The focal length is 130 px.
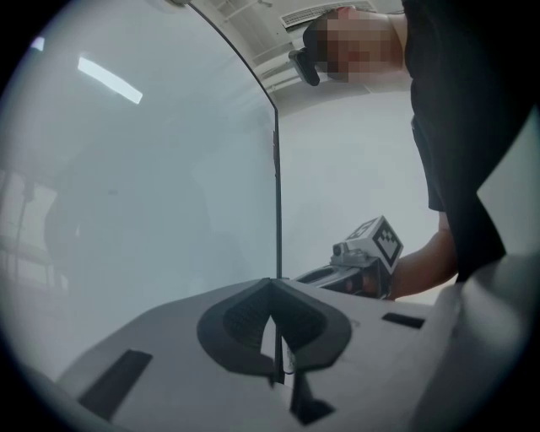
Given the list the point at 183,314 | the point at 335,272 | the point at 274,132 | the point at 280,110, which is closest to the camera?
the point at 183,314

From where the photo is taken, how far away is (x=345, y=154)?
2.714ft

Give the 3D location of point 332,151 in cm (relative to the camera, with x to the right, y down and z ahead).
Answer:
(48.6, -50.9, 87.5)

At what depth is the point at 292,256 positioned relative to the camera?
790 mm

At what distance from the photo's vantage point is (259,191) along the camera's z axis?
24.5 cm

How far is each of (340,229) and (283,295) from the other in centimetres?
75.5

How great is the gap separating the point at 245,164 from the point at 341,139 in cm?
105.1

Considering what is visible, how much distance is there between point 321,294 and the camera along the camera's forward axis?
0.233 ft

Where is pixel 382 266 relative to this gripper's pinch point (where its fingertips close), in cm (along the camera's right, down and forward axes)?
(14.8, 1.6, 2.7)

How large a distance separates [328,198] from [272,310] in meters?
0.822

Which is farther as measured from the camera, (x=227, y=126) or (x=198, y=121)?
(x=227, y=126)

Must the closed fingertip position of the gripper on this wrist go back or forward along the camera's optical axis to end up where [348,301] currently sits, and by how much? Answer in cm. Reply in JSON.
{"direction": "back", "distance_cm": 5.3}

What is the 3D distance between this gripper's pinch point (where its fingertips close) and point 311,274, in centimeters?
11.9

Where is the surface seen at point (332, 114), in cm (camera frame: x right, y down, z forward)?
(60.8, -100.0, 97.5)

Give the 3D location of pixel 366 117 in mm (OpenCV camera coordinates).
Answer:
(878, -905, 823)

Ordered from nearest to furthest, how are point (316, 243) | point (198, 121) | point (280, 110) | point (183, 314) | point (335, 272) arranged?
point (183, 314)
point (198, 121)
point (335, 272)
point (316, 243)
point (280, 110)

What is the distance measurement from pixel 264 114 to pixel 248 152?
0.638ft

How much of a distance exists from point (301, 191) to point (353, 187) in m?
0.353

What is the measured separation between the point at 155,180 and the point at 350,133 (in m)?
1.268

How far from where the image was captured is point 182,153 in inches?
4.66

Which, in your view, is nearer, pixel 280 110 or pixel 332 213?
pixel 332 213

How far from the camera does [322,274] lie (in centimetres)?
19.7

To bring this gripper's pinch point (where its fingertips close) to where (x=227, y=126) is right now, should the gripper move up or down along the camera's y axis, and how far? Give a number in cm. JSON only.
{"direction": "up", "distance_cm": 20.6}

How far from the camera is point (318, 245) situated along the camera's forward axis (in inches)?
29.38

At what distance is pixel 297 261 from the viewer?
2.525 feet

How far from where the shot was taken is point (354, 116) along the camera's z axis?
0.875 meters

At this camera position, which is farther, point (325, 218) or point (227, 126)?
point (325, 218)
